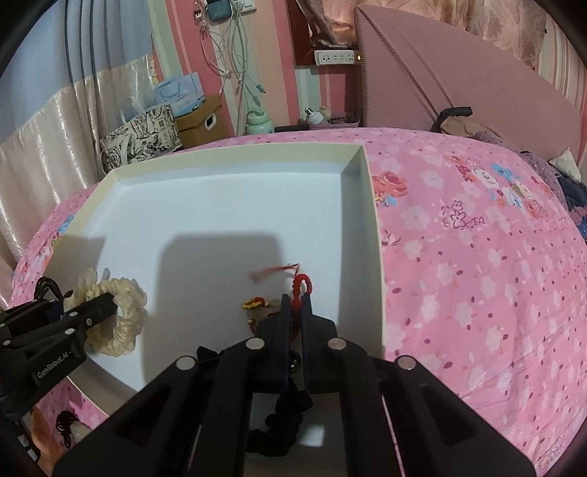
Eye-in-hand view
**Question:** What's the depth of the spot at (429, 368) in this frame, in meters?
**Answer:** About 0.097 meters.

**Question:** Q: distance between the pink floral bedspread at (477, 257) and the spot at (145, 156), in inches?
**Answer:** About 27.1 inches.

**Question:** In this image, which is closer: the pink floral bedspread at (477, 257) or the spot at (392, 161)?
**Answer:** The pink floral bedspread at (477, 257).

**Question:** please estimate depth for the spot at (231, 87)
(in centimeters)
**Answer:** About 71.8 centimeters.

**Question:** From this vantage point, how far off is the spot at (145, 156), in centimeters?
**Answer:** About 48.4 centimeters.

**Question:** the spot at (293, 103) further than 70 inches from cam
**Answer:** No.

